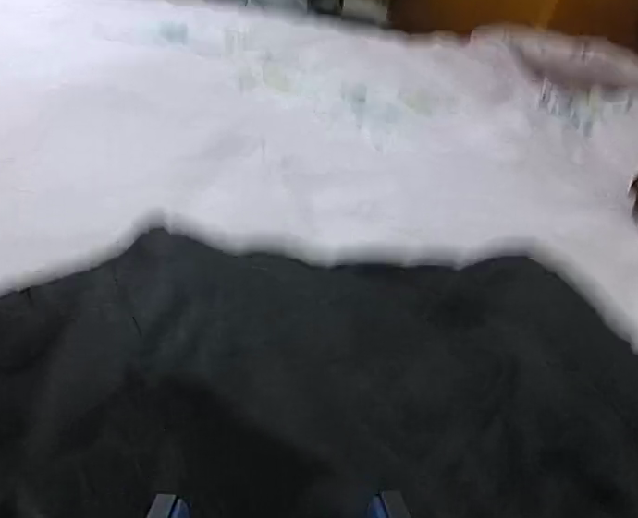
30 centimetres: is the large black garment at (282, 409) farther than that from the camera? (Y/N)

N

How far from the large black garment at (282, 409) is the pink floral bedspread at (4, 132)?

approximately 35.7 centimetres

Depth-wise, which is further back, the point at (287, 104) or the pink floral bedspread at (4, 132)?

the point at (287, 104)

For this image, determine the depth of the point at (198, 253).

approximately 24.8 centimetres

